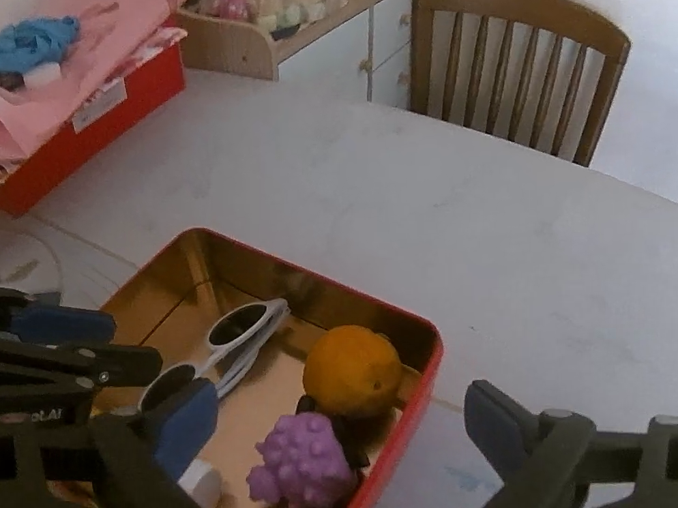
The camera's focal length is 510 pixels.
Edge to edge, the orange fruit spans 52 mm.
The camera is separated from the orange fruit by 259 mm.
